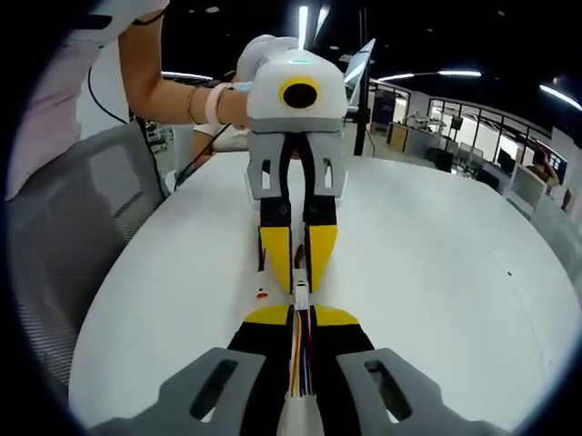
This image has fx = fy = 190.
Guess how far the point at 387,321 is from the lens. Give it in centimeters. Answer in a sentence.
From the lens, the point at 387,321 is about 13.8 centimeters away.
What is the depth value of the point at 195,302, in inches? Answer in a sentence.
In camera coordinates, the point at 195,302 has a depth of 5.7 inches.
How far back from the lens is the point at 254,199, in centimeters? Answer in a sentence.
The range from the camera to the point at 254,199 is 14.0 centimeters.
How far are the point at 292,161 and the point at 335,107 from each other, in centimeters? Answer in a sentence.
The point at 292,161 and the point at 335,107 are 35.9 centimeters apart.
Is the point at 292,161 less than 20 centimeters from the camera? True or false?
False
